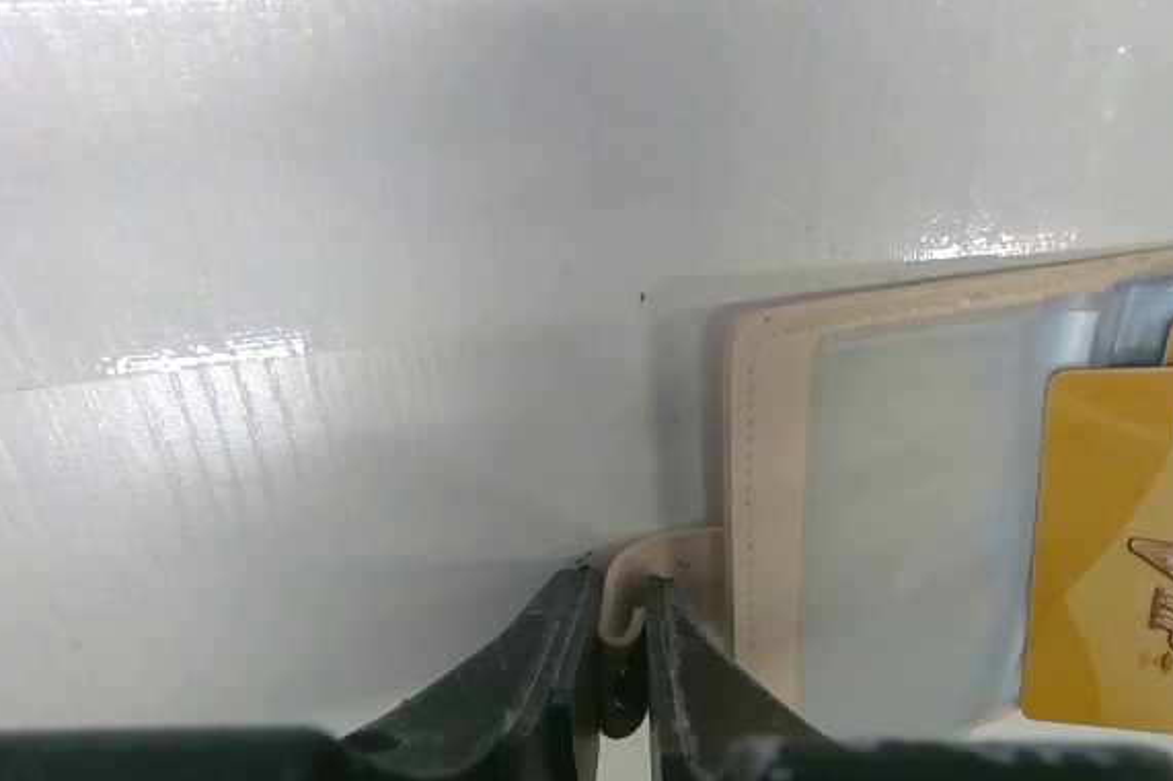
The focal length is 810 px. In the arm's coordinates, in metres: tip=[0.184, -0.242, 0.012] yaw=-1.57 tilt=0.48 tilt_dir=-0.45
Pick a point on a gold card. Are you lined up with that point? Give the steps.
Gold card: at (1163, 623)
Going straight down, the gripper lands at: (625, 584)
Gap right in the picture ~ 0.104 m
Gap up in the picture ~ -0.011 m
Picture right, in the arm's axes = (cos(yaw), sin(yaw)) = (cos(-1.57), sin(-1.57)) = (0.001, -1.000)
Picture up, in the arm's axes = (-sin(yaw), cos(yaw)) = (1.000, 0.001)
Move = gap right * picture right + gap up * picture up = 0.104 * (0.001, -1.000) + (-0.011) * (1.000, 0.001) = (-0.011, -0.104) m
Goal = tip + move = (0.184, -0.242) + (-0.011, -0.104) = (0.173, -0.346) m
Distance to move = sqrt((-0.011)**2 + (-0.104)**2) = 0.105 m
Lined up (within 0.02 m)? 0.105 >= 0.02, so no
